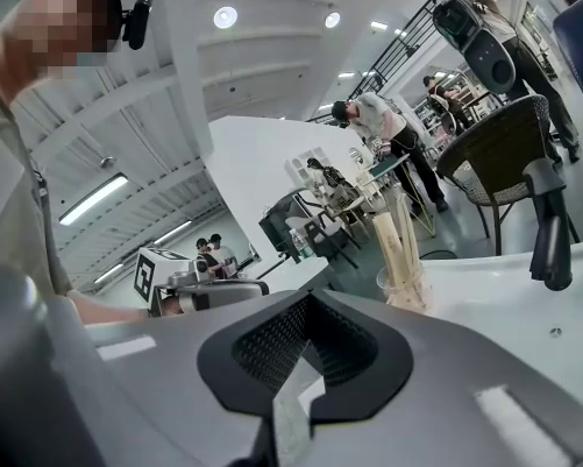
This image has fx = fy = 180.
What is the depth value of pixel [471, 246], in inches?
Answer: 29.2 inches
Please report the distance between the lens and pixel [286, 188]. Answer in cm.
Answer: 323.0 centimetres
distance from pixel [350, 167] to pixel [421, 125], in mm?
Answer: 2513 millimetres
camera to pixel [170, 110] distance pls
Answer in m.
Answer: 1.562 metres
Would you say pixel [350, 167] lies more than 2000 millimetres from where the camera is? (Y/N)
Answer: Y
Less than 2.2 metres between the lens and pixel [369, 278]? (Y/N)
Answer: Y
